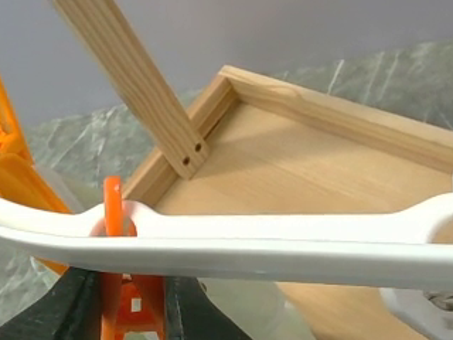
- What distance is the orange clip at (125,291) from the robot's fingertips?
- 1.3 cm
